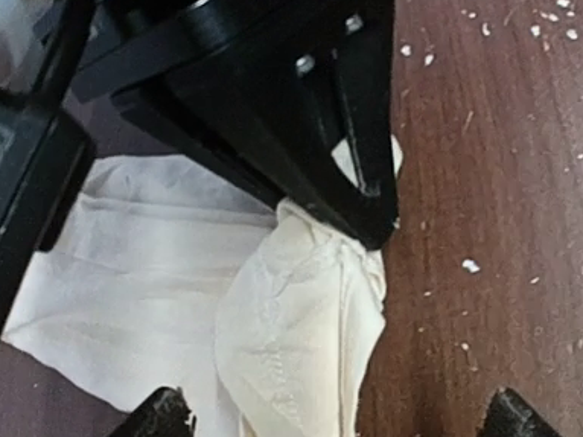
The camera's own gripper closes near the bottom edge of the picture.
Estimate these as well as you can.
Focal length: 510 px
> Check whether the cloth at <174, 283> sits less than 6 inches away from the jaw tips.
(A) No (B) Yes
B
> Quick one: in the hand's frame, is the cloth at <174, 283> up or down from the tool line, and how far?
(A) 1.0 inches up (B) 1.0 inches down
B
